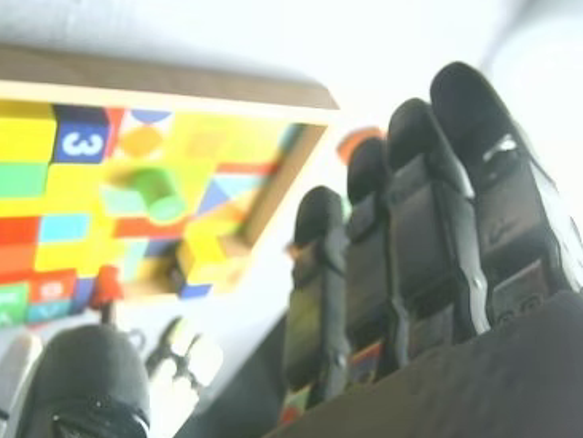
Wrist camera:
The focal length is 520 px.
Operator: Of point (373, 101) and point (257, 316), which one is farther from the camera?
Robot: Point (257, 316)
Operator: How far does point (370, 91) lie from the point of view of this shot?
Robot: ~14.6 inches
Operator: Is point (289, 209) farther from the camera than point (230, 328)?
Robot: No
